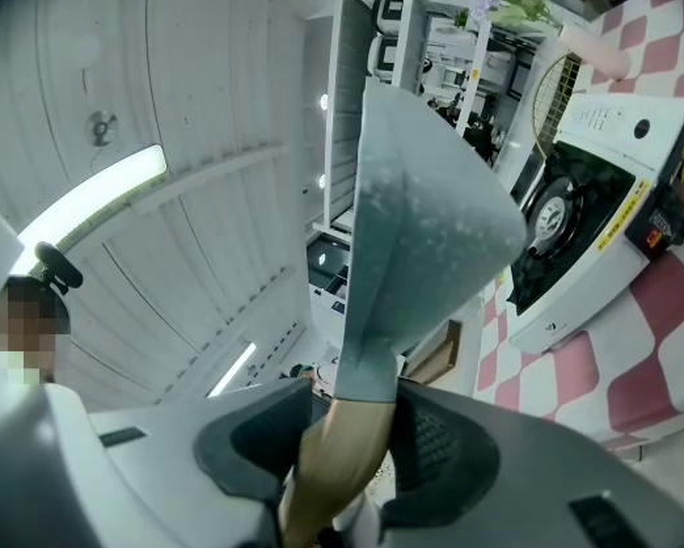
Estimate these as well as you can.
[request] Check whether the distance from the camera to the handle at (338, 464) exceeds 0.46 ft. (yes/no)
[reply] No.
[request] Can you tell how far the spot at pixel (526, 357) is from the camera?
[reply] Its depth is about 0.8 ft.
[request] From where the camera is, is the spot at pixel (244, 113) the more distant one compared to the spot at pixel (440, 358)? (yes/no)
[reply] No.
